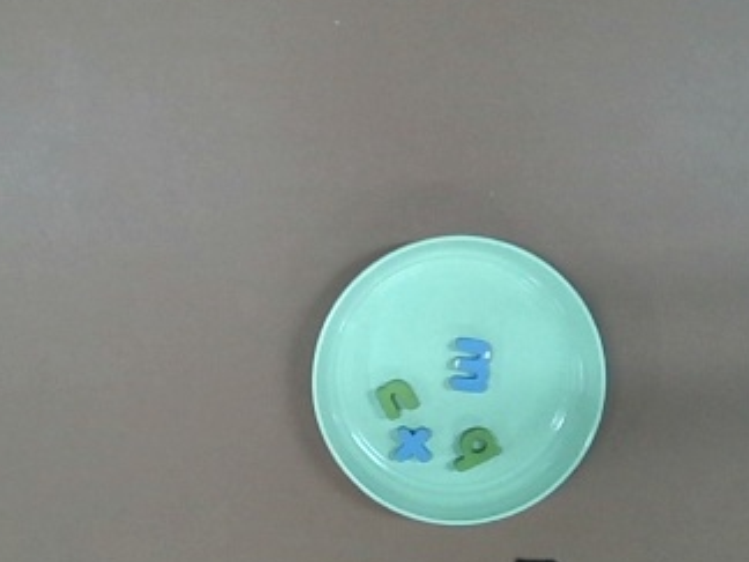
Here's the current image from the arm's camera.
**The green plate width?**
7.8 in, roughly.

